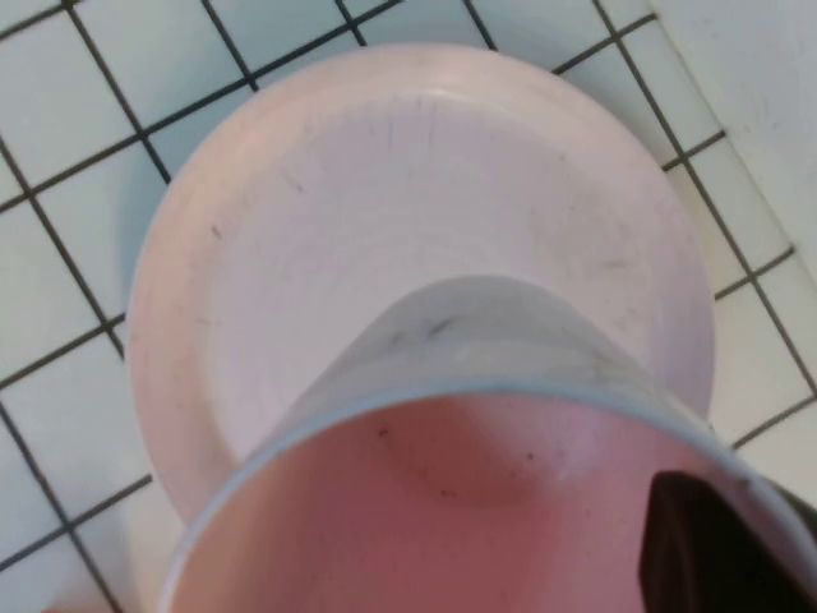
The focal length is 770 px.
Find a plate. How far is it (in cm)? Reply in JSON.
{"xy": [392, 171], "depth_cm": 29.4}
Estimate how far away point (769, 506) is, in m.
0.101
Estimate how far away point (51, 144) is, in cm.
28.0
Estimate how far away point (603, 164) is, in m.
0.300
